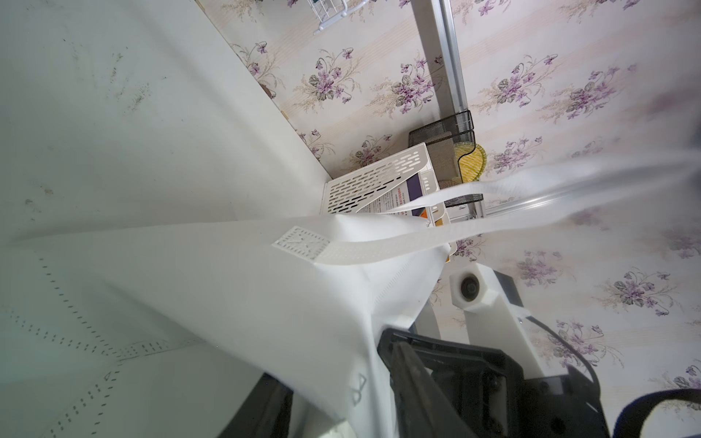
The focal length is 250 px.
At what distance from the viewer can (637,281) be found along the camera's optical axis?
26.76 inches

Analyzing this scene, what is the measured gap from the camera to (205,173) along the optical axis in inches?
13.65

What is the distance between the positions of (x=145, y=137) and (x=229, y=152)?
121 millimetres

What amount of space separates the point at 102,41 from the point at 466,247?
1.031 metres

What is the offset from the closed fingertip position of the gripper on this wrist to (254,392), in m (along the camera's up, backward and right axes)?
(0.003, 0.025, -0.026)

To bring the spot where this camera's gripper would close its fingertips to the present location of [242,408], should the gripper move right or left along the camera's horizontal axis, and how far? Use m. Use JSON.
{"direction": "left", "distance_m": 0.027}

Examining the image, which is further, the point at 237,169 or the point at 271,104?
the point at 271,104

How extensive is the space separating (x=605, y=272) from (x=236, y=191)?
1011 mm

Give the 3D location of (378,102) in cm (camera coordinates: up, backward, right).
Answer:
(26.8, -61.8, 8.2)

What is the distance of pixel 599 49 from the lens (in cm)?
53.2

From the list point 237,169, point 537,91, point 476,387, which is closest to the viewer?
point 476,387

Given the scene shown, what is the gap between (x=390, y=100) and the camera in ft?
2.026

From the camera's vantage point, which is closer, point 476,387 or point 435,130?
point 476,387

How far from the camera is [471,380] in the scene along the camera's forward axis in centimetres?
14.0

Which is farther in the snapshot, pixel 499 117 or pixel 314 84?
pixel 499 117

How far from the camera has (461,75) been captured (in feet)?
1.723

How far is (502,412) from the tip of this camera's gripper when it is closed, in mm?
98

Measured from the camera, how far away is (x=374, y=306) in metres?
0.145

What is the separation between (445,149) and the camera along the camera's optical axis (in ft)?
1.986

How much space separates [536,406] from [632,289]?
0.892 metres

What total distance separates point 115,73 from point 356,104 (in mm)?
460

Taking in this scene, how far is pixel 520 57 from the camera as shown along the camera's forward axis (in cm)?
54.6

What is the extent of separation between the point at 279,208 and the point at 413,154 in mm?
323

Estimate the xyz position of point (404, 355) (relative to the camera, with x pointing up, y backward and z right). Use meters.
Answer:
(-0.046, -0.085, 0.020)

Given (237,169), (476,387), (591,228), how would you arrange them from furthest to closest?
(591,228)
(237,169)
(476,387)

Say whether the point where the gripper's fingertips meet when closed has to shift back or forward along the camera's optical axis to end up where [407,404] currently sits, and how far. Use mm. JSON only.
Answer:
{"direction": "back", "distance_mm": 18}

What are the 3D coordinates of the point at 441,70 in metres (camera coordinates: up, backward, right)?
(0.314, -0.564, 0.220)
